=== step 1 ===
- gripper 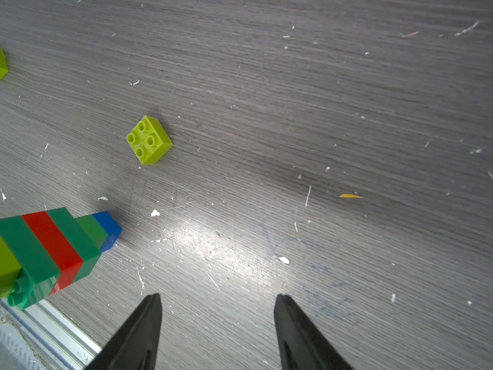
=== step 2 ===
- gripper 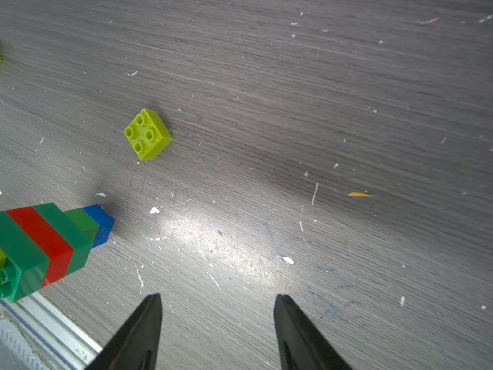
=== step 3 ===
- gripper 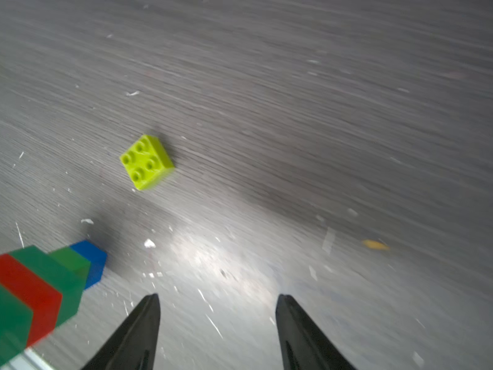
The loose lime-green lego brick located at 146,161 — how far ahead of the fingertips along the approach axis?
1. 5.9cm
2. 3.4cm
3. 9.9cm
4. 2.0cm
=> 3
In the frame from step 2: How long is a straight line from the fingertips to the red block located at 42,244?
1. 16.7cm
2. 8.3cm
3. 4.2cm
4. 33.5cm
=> 1
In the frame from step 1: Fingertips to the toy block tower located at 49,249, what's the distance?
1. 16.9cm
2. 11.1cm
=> 1
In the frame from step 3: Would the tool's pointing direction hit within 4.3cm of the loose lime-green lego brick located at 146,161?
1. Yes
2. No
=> 2
